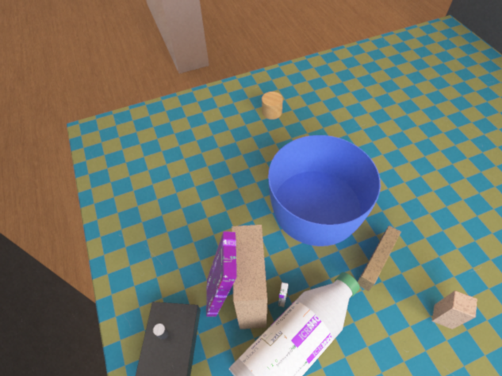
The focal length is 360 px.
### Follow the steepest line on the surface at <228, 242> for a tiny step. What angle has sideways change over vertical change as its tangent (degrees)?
77

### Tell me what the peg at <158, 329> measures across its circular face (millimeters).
13

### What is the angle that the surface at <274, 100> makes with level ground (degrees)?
0

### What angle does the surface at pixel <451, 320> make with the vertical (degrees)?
0

